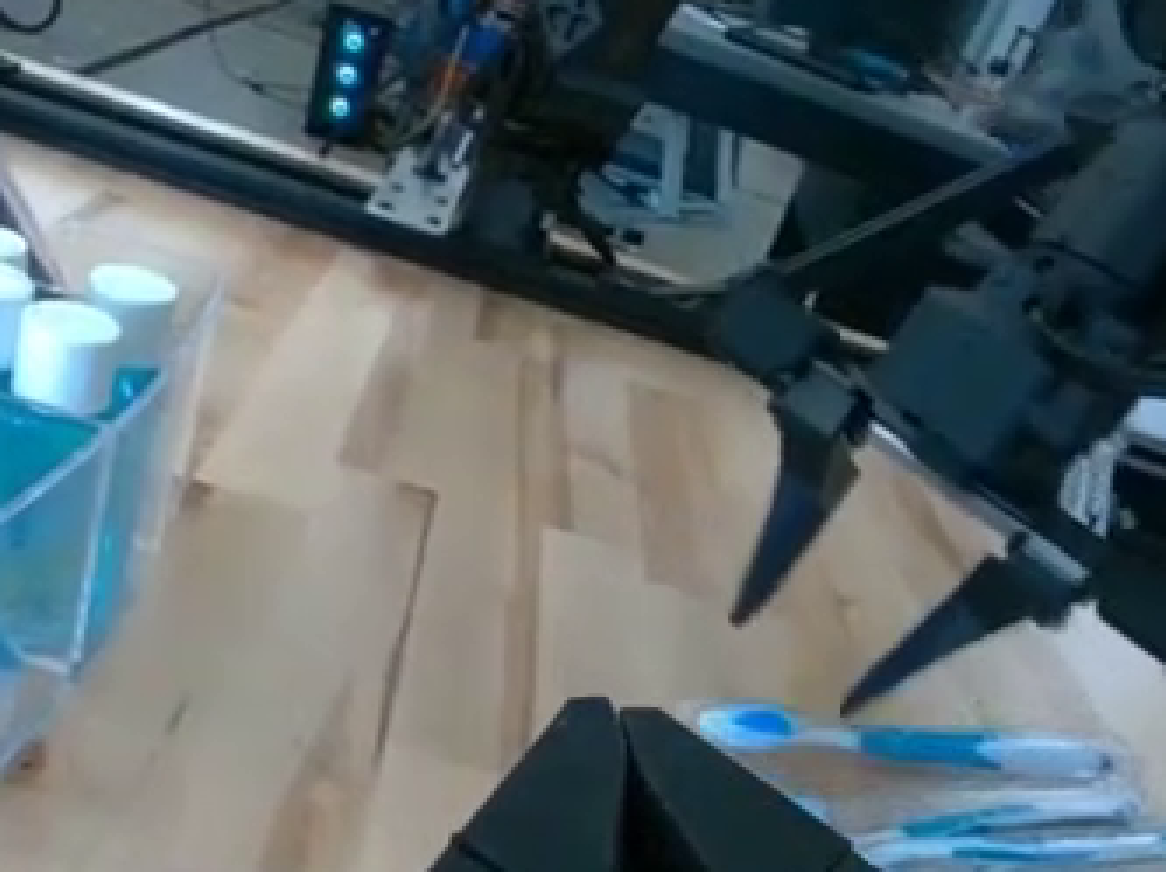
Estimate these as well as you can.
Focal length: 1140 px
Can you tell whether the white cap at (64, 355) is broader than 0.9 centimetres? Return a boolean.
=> True
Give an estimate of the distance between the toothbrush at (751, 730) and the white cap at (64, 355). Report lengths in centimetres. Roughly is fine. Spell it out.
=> Twenty-four centimetres
